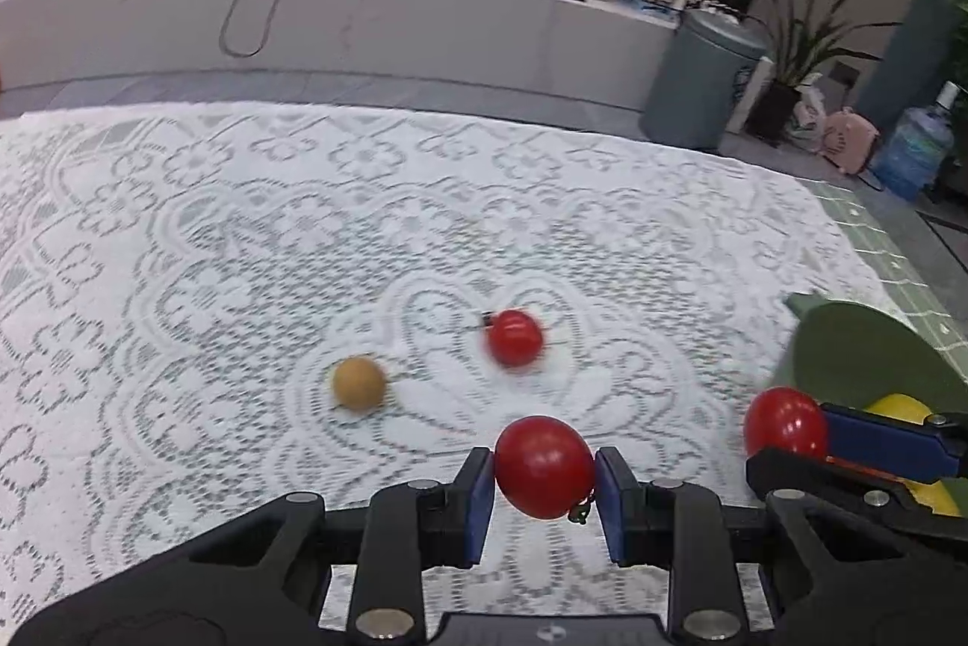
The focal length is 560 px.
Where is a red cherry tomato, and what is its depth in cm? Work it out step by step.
Position in the image: (541, 458)
Edges: (510, 424), (573, 504)
Apparent size = sqrt((573 - 510)**2 + (504 - 424)**2) = 102 px
Actual size ~ 2.9 cm
Depth = focal length * actual size / apparent size = 560 * 2.9 / 102 = 15.9 cm
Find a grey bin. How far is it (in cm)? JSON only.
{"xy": [706, 67], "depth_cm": 136.2}
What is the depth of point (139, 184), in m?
0.326
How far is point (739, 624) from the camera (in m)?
0.060
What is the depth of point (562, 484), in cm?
14.7
